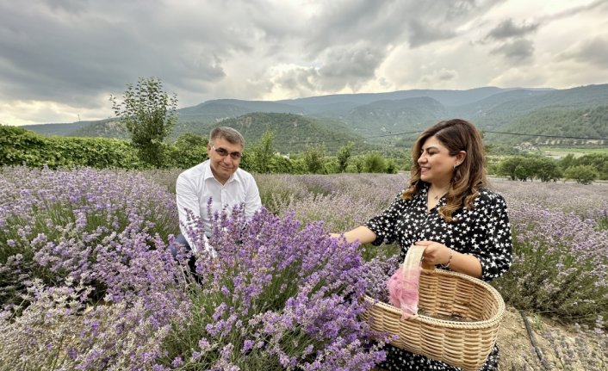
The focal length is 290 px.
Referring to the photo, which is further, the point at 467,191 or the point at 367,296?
the point at 467,191

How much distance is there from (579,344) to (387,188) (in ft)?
18.2

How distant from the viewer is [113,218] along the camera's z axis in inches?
95.0

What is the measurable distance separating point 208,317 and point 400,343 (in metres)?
0.94

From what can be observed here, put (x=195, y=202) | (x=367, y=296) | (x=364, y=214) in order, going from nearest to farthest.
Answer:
(x=367, y=296), (x=195, y=202), (x=364, y=214)

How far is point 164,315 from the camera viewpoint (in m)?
1.13

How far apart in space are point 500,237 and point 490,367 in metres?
0.73

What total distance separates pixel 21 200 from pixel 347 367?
286 cm

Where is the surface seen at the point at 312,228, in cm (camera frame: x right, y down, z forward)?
(5, 24, 162)

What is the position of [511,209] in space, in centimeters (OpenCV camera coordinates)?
(276, 32, 385)

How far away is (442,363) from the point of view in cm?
146

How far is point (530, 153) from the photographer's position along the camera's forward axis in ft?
228

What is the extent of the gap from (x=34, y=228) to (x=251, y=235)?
1913 mm

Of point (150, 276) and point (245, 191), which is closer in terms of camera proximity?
point (150, 276)

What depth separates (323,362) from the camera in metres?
1.18

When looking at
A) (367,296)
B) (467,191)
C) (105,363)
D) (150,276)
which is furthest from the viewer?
(467,191)

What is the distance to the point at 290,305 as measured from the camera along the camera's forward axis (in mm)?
1038

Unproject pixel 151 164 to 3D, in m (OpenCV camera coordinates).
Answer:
(-4.46, -0.60, 8.43)

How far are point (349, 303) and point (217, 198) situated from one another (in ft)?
5.69

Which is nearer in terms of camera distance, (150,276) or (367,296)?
(150,276)

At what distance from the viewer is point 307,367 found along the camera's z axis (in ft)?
3.25

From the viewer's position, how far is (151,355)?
90 cm

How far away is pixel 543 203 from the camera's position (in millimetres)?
5871
